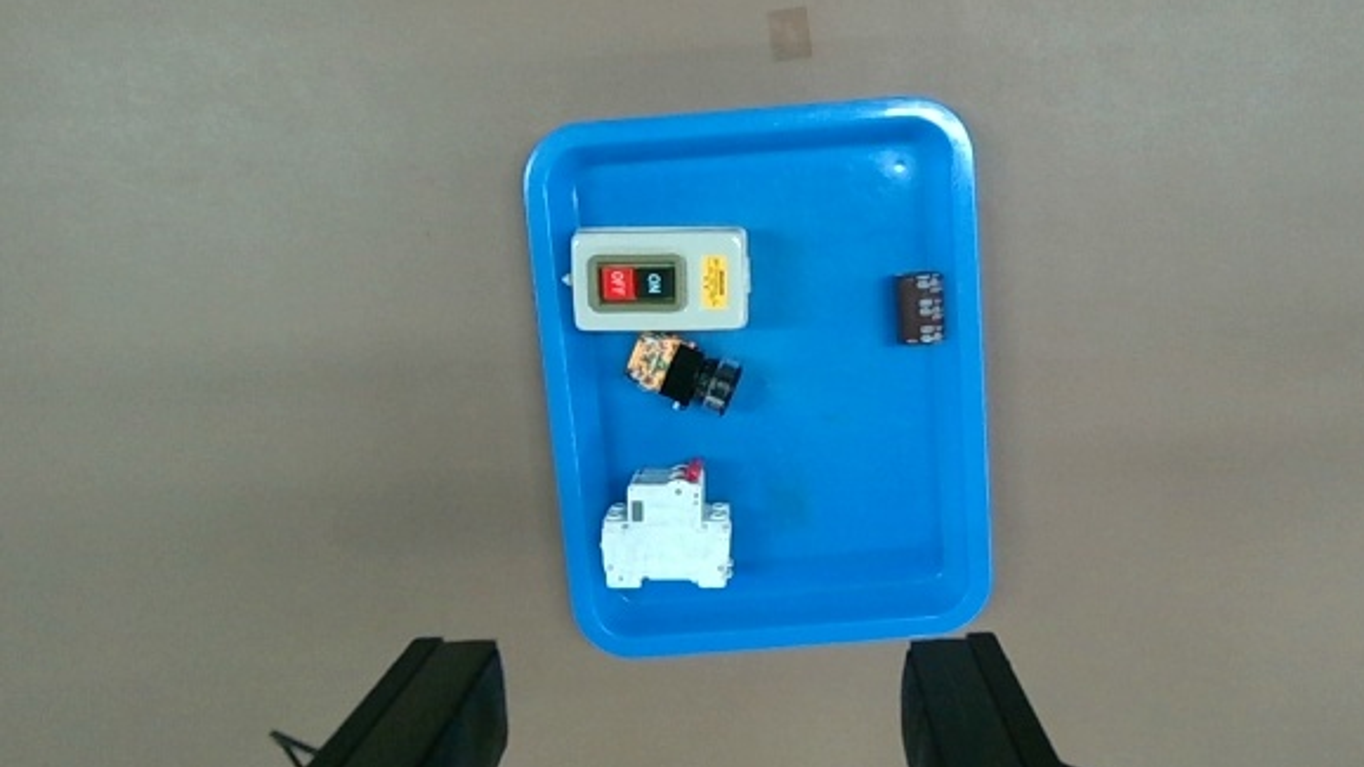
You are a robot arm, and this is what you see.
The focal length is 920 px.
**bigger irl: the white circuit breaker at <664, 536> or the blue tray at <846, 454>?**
the blue tray

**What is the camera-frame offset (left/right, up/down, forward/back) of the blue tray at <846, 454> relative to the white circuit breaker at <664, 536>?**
right by 11.4 centimeters, up by 4.7 centimeters and forward by 2.9 centimeters

